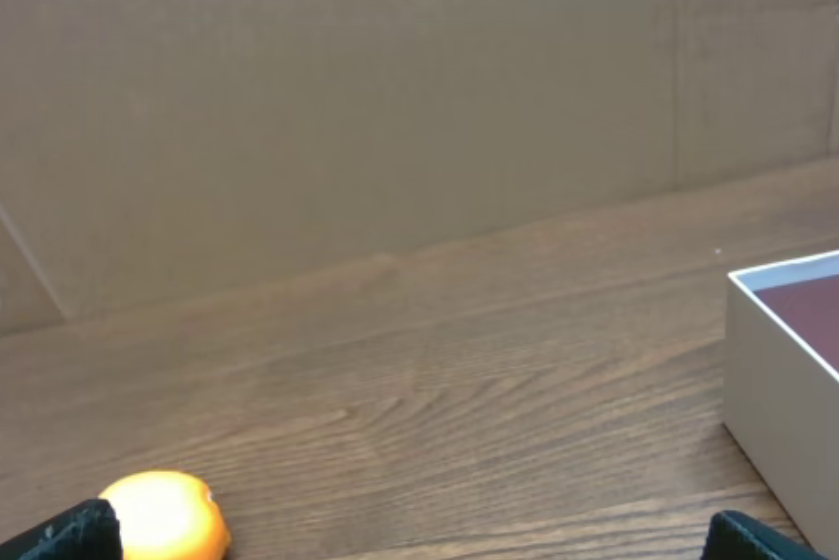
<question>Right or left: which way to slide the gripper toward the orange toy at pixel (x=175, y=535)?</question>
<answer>I'd say left.</answer>
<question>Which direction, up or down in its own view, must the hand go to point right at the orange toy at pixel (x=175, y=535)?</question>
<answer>Head down to aim at the orange toy at pixel (x=175, y=535).</answer>
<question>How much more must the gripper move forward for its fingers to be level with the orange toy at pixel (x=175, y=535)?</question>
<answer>135 mm ahead.</answer>
